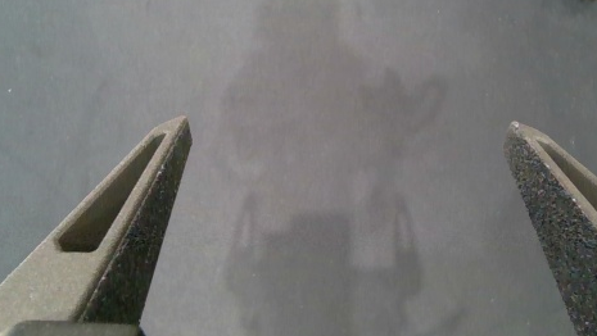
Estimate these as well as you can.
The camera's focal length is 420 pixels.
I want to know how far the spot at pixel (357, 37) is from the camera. 30.0cm
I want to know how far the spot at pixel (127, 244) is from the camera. 8.3cm
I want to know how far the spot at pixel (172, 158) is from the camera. 10.7cm
